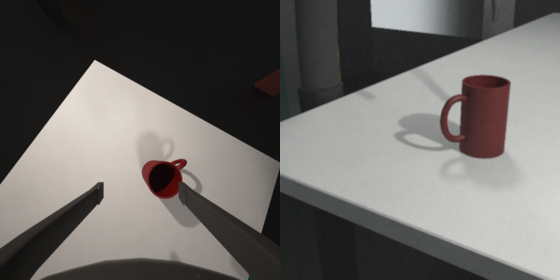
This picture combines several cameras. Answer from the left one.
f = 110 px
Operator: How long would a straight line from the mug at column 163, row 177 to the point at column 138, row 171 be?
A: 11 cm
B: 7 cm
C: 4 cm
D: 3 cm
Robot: B
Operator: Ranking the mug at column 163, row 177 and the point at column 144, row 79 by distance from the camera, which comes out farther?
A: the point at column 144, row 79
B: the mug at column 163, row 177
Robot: A
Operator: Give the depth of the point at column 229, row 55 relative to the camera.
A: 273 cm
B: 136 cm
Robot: B
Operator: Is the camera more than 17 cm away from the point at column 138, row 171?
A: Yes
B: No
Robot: A
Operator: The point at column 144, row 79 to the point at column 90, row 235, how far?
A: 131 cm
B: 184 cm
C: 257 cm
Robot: A
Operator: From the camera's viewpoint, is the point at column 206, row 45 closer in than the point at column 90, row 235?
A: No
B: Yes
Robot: A
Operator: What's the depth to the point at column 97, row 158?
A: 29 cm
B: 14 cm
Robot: A
